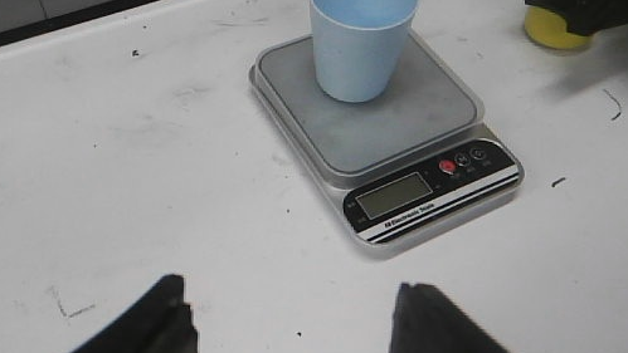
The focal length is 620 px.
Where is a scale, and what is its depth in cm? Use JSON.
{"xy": [408, 163], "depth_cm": 46.0}
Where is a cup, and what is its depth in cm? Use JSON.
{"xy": [363, 1], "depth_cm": 45.7}
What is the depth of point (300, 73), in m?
0.493
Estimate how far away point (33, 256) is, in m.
0.429
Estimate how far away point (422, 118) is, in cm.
47.1
